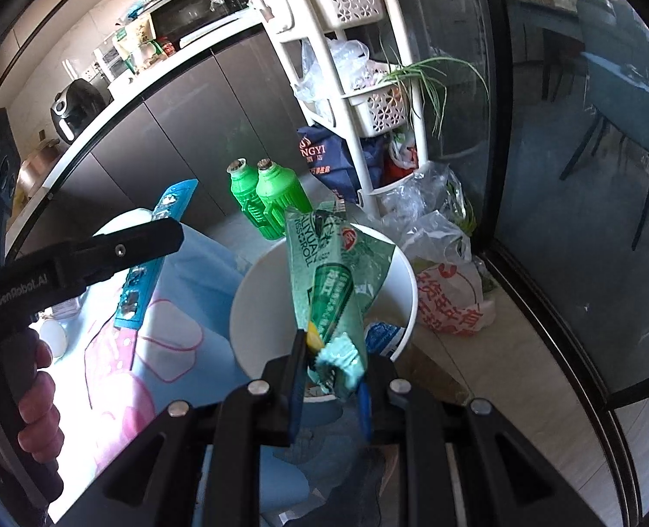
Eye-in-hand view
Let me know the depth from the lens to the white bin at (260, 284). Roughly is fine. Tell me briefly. Depth: 319 millimeters.
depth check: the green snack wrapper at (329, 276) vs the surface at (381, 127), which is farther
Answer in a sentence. The surface at (381, 127) is deeper.
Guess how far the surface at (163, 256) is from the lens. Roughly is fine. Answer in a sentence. I'd estimate 118 millimeters.
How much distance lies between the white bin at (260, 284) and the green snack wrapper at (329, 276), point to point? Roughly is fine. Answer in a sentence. I'd say 228 millimeters.
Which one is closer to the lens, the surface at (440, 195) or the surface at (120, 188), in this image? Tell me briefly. Should be the surface at (440, 195).
